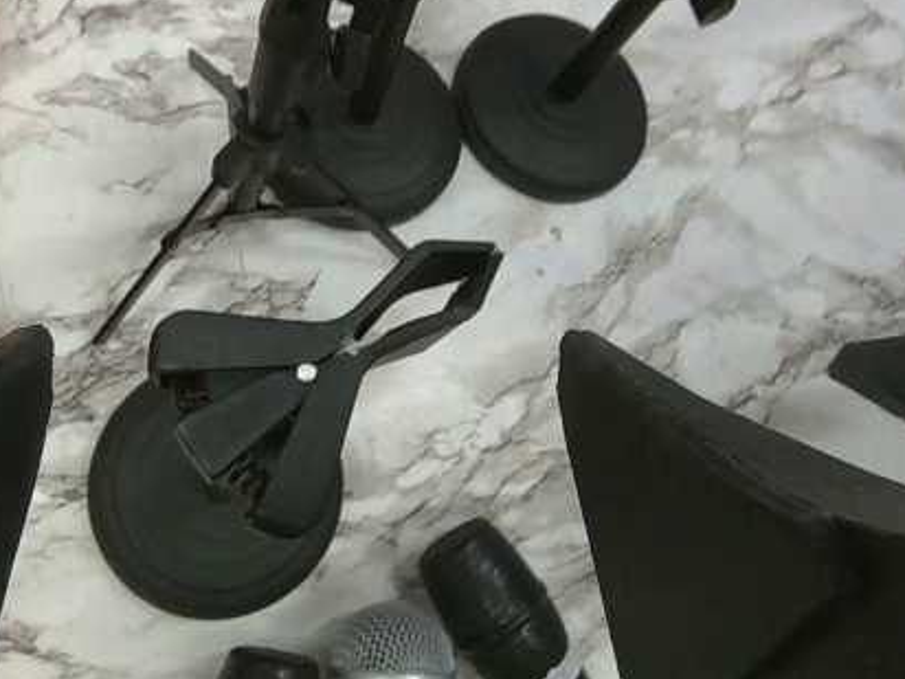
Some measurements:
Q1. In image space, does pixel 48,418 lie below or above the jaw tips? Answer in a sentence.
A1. In the camera image, pixel 48,418 is below the jaw tips.

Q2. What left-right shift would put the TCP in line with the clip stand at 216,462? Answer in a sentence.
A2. Compared with the fingertips, the clip stand at 216,462 sits off to the side by 2 centimetres left.

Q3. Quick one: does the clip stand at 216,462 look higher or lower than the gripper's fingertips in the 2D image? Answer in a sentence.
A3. The clip stand at 216,462 is lower in the 2D image.

